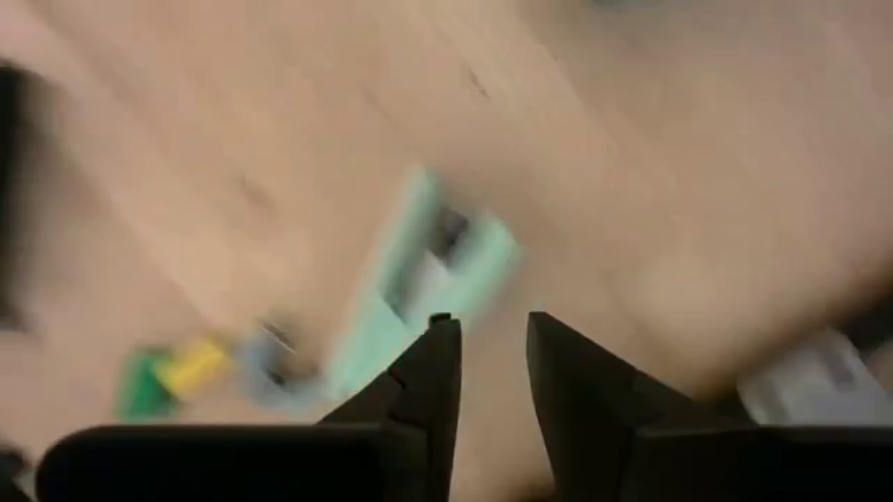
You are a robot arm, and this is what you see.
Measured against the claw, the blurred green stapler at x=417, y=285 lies left.
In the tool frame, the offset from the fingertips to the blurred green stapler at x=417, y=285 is 27 mm left, 41 mm down and 115 mm forward.
